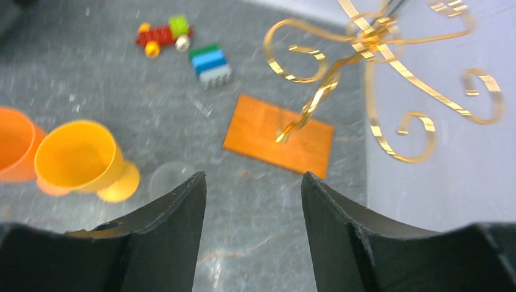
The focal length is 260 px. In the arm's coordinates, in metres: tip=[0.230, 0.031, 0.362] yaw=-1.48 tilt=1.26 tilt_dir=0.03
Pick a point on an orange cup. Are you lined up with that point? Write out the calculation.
Orange cup: at (22, 135)
Where the gripper would land, going straight down: (217, 224)
Error right in the picture ≈ -0.271 m
Error up in the picture ≈ 0.099 m
Picture right, in the arm's axes = (cos(yaw), sin(yaw)) = (cos(-1.48), sin(-1.48)) = (0.091, -0.996)
Picture up, in the arm's axes = (-sin(yaw), cos(yaw)) = (0.996, 0.091)
Move = error right × picture right + error up × picture up = -0.271 × (0.091, -0.996) + 0.099 × (0.996, 0.091) = (0.074, 0.279) m
Goal = tip + move = (0.230, 0.031) + (0.074, 0.279) = (0.304, 0.310) m
Distance to move = √(0.074² + 0.279²) = 0.289 m
Lined up (within 0.02 m)? 0.289 ≥ 0.02, so no
